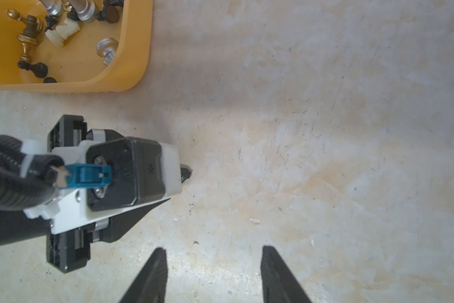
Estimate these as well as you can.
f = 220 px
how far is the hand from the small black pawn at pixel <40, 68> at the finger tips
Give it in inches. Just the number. 14.3
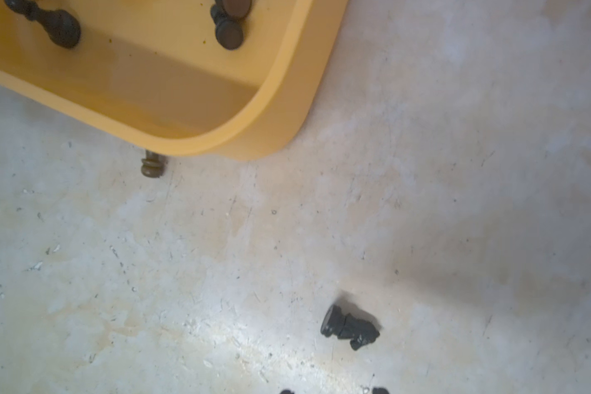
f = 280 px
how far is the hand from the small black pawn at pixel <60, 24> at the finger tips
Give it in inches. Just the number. 10.3
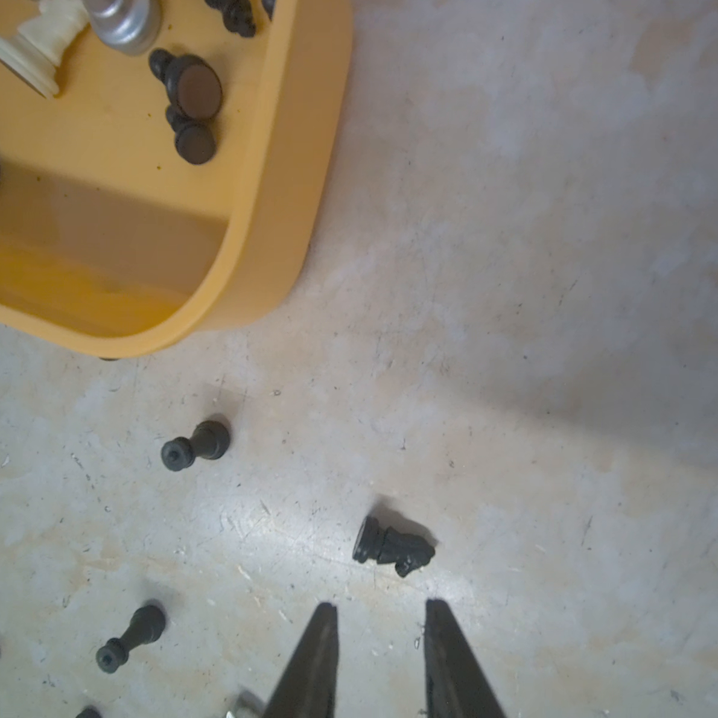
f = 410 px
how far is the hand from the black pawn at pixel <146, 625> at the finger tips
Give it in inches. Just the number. 6.5
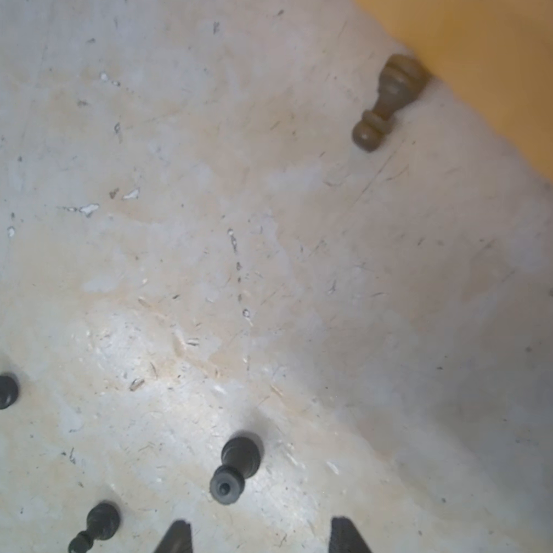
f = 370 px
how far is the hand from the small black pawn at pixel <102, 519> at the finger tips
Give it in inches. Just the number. 4.5
